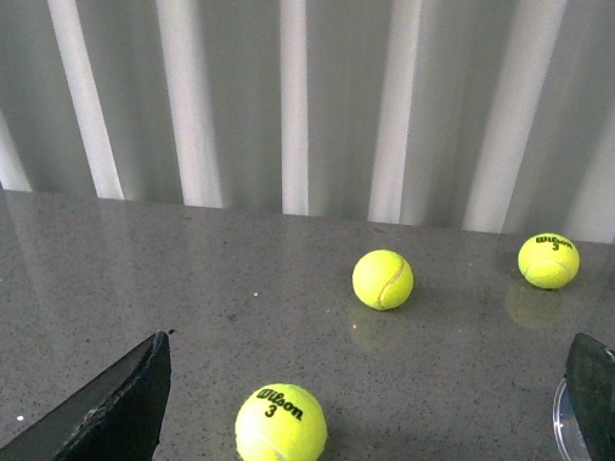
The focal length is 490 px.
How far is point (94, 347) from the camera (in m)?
0.479
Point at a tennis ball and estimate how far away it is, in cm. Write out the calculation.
Location: (281, 423)
Edges: (236, 431), (326, 431)
Size in pixels = 326 − 236 = 90 px
Physical size ≈ 6.6 cm
Depth = focal length × physical size ÷ size in pixels = 490 × 6.6 ÷ 90 = 35.9 cm
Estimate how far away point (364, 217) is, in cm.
75.2
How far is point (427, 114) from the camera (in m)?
0.640
